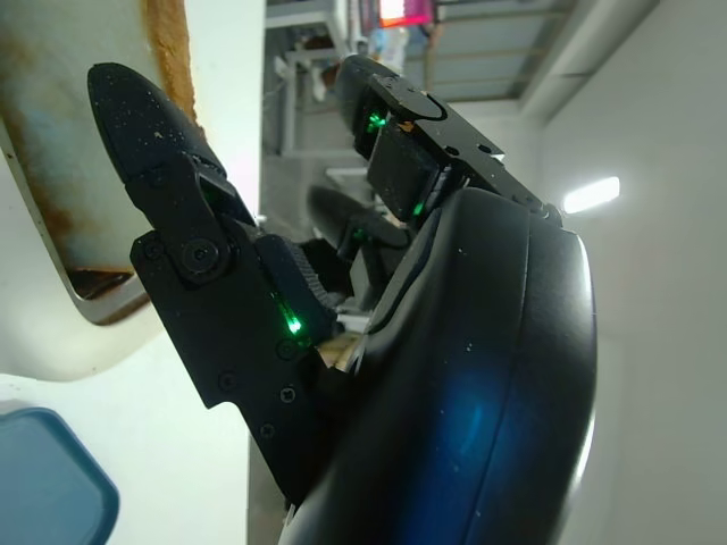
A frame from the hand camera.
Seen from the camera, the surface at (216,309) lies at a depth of 0.07 metres.
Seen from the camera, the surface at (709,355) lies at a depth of 2.57 metres.
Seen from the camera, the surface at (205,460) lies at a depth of 0.45 metres.
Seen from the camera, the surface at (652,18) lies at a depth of 3.10 metres.
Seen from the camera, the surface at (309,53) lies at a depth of 2.33 metres.
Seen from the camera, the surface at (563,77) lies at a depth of 3.96 metres.
